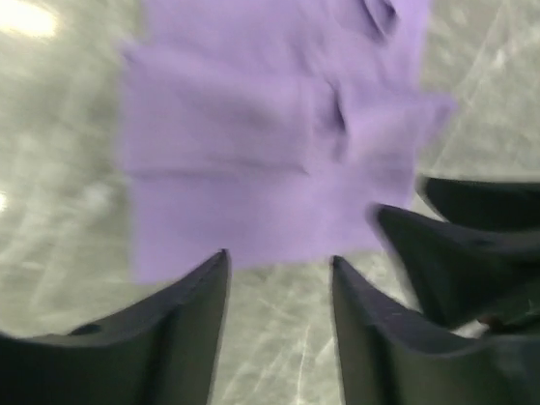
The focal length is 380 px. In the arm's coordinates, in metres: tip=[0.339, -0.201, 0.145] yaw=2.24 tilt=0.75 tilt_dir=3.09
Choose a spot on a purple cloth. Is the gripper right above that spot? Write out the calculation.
Purple cloth: pixel (277, 116)
Going straight down, the gripper lands at: (184, 187)
Offset right in the image ≈ 0.068 m
Offset up in the image ≈ 0.044 m
Image right, in the arm's axes = (cos(yaw), sin(yaw)) = (cos(2.24), sin(2.24)) = (-0.620, 0.784)
Image up, in the arm's axes = (-sin(yaw), cos(yaw)) = (-0.784, -0.620)
Move = offset right * image right + offset up * image up = 0.068 * (-0.620, 0.784) + 0.044 * (-0.784, -0.620) = (-0.077, 0.026) m
Goal = tip + move = (0.339, -0.201) + (-0.077, 0.026) = (0.262, -0.175) m
Distance to move = sqrt((-0.077)^2 + 0.026^2) = 0.081 m
Lined up (within 0.02 m)? 0.081 >= 0.02, so no
